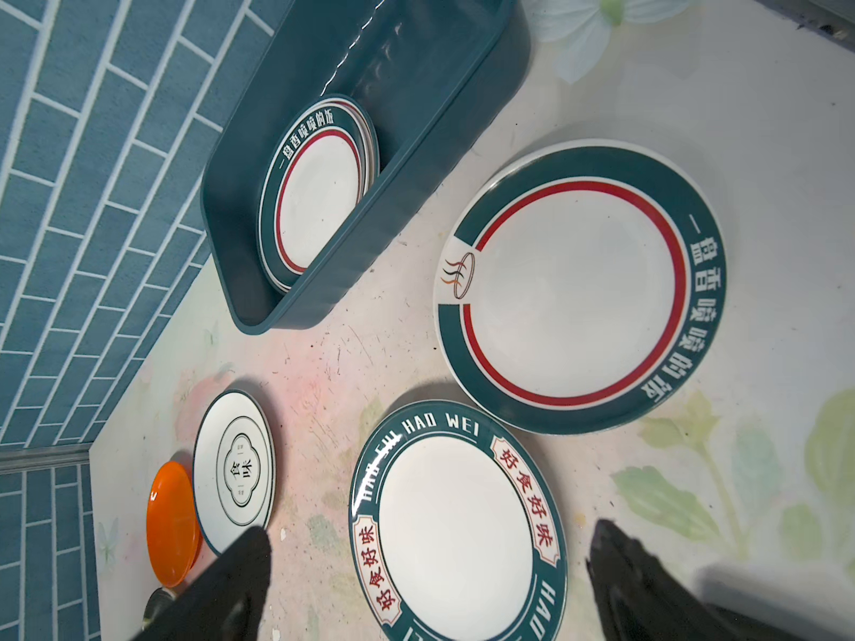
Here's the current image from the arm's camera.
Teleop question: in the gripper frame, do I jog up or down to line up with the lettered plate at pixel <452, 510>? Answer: Move the gripper down.
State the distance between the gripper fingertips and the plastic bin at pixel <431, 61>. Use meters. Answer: Roughly 0.375 meters.
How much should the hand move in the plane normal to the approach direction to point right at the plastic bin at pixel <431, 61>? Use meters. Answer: It's 0.013 meters to the right and 0.150 meters up.
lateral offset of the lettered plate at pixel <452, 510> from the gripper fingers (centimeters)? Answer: About 2.5 centimeters to the right, I think.
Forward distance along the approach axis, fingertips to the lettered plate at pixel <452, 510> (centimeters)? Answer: About 13.1 centimeters, forward only.
